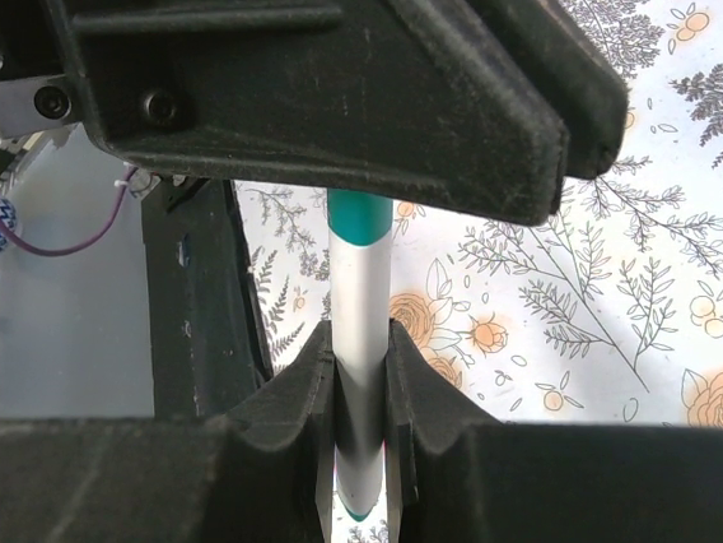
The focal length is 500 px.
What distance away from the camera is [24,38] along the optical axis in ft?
0.292

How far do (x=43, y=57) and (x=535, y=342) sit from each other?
0.753ft

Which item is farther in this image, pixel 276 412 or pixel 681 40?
pixel 681 40

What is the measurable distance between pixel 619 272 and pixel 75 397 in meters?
0.527

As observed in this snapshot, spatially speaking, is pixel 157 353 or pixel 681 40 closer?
pixel 681 40

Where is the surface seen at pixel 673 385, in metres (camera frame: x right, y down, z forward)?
(0.134, 0.049, 0.210)

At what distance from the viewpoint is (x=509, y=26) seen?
0.227 ft

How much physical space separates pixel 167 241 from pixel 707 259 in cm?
44.9

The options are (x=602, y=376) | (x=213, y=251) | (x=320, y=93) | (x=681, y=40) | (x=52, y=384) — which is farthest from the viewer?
(x=52, y=384)

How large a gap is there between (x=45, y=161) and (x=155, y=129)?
35.26 inches

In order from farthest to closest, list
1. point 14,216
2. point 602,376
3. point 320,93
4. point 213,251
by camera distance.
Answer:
point 14,216 → point 213,251 → point 602,376 → point 320,93

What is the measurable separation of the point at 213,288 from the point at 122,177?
10.79 inches

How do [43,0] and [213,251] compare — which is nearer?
[43,0]

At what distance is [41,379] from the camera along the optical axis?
1.924 ft

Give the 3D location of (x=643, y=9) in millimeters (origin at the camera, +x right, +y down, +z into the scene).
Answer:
(155, -144, 269)

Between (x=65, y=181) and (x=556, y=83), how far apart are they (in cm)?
82.0

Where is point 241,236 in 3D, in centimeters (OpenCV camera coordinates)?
(-10.3, -3.0, 42.9)

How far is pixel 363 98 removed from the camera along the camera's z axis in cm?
6.6

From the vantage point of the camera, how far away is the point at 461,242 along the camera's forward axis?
0.295 m

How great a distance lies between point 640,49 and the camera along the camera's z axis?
0.263m

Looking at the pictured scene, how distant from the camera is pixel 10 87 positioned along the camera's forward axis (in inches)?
3.32

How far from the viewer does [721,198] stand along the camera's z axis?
220mm

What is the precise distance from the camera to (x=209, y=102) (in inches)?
3.33
